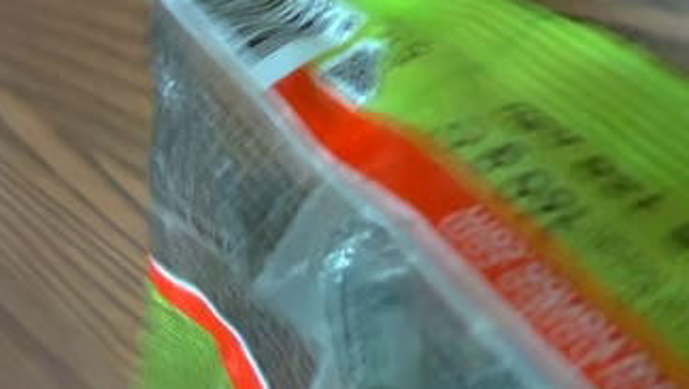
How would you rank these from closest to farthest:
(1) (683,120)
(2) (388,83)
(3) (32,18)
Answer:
(1) (683,120), (2) (388,83), (3) (32,18)

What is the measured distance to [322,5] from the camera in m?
0.137

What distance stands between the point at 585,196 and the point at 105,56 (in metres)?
0.158

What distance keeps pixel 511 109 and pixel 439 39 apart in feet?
0.068

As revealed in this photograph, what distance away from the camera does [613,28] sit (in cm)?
11.9

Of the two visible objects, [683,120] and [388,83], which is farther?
[388,83]

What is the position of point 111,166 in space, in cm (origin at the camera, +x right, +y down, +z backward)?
(-6.7, -0.8, -21.2)

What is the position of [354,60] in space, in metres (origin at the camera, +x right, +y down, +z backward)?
(0.002, -0.024, -0.128)

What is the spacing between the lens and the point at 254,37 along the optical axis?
5.53 inches

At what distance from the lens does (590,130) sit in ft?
0.346

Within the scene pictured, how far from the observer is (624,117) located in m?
0.104

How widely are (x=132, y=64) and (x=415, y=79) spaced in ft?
0.361

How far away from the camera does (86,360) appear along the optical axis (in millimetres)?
227

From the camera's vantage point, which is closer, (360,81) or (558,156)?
(558,156)

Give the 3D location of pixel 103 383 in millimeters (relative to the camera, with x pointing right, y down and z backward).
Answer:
(-74, 59, -223)

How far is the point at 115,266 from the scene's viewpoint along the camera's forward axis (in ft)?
0.702

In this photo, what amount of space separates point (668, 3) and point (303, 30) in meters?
0.067

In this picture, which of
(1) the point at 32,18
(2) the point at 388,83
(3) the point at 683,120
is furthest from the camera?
(1) the point at 32,18

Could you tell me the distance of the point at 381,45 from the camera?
0.127m

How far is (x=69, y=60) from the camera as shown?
0.223 metres

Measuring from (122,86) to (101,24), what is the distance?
0.020 meters

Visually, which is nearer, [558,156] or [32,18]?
[558,156]
